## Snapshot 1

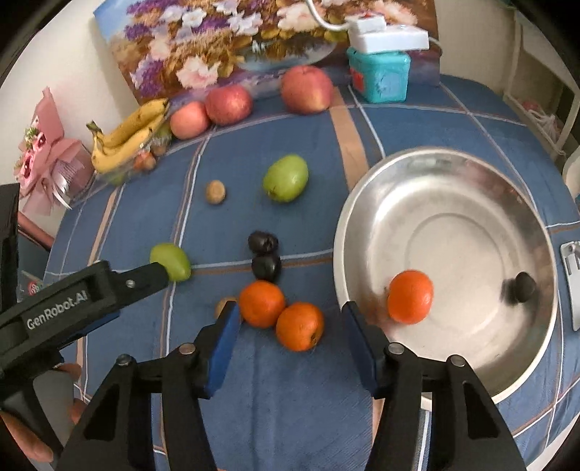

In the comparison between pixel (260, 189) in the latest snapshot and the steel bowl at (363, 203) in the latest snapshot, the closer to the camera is the steel bowl at (363, 203) in the latest snapshot.
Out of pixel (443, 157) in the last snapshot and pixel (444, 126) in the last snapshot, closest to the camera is pixel (443, 157) in the last snapshot.
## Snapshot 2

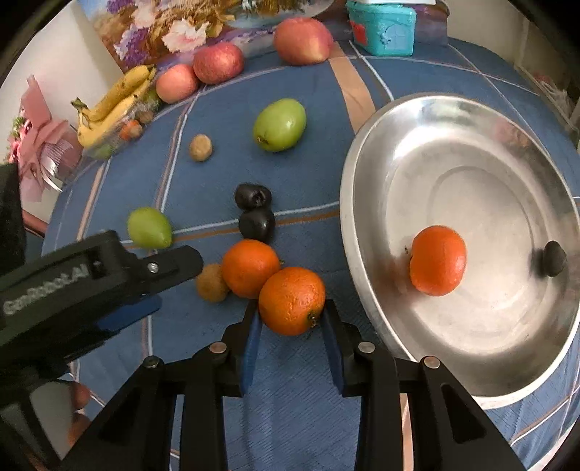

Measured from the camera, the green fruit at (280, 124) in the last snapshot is 5.8 in away.
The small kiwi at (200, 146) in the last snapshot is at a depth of 7.2 in.
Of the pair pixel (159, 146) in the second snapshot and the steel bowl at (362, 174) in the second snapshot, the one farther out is pixel (159, 146) in the second snapshot.
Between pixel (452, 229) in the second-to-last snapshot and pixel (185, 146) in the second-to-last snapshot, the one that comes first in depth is pixel (452, 229) in the second-to-last snapshot.
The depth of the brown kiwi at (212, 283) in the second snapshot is 5.3 in.
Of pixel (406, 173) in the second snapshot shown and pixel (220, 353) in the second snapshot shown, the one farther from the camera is pixel (406, 173) in the second snapshot shown.
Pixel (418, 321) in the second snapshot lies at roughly 4.3 in from the camera.
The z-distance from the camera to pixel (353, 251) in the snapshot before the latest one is 6.3 in.
